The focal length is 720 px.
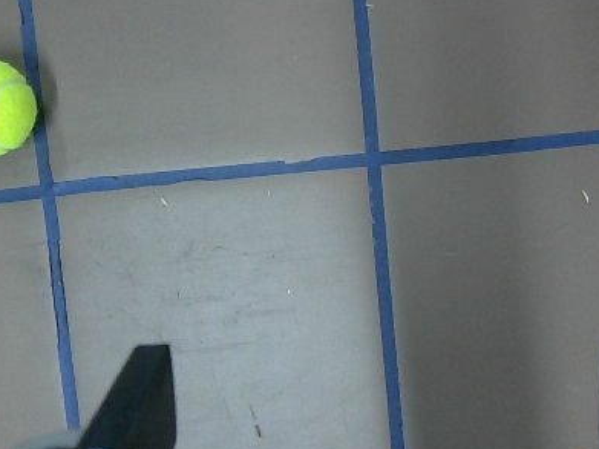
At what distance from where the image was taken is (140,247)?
0.531 m

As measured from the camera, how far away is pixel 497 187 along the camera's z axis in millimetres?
506

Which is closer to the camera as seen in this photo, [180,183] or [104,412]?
[104,412]

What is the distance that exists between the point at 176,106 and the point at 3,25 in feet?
0.451

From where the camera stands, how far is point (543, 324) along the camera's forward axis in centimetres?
51.5

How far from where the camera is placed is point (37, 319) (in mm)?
543

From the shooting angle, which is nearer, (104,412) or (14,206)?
(104,412)

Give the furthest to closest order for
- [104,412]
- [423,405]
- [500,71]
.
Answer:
[423,405]
[500,71]
[104,412]

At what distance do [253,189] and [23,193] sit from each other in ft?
0.552

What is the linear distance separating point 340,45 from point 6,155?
0.836 ft

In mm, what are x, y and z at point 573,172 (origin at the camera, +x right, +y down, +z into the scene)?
(195, -37, 501)

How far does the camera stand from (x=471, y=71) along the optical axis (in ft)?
1.633

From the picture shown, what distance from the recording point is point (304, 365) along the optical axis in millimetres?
532

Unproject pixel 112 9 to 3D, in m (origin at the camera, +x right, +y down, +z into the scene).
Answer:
(-0.133, -0.153, 0.512)

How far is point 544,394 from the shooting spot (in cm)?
52.1

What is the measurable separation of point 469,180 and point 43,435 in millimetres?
367

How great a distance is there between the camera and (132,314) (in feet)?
1.762
